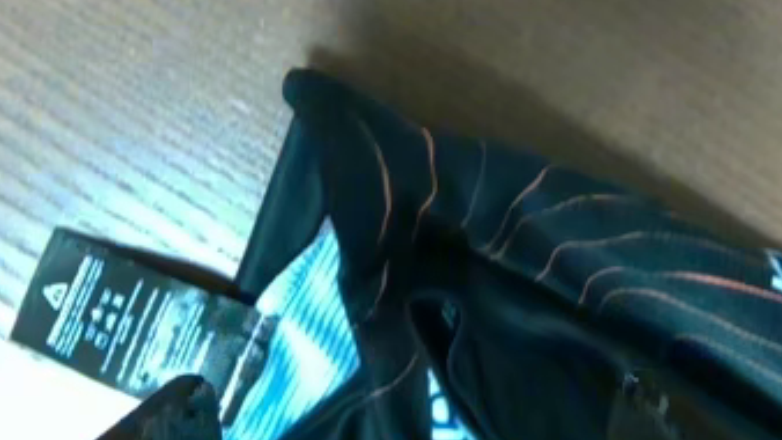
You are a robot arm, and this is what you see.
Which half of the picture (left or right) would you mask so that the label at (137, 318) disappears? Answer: left
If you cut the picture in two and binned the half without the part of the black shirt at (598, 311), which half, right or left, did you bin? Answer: left
